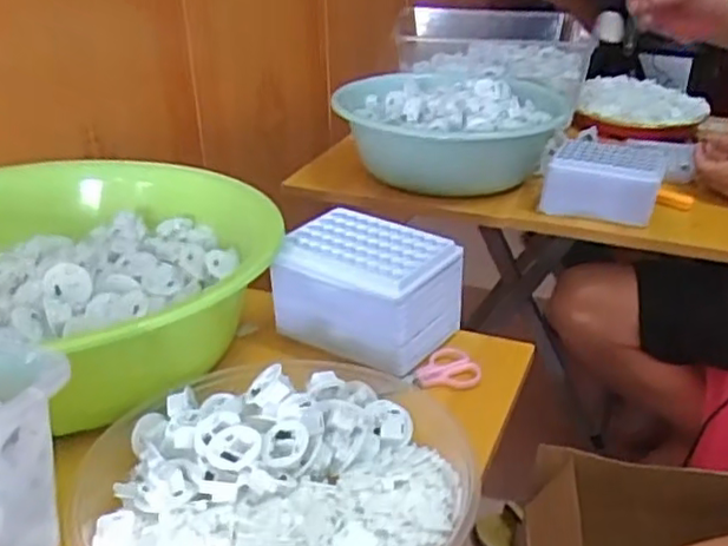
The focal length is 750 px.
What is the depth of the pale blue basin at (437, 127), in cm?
98.0
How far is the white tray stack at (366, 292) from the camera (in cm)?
62.1
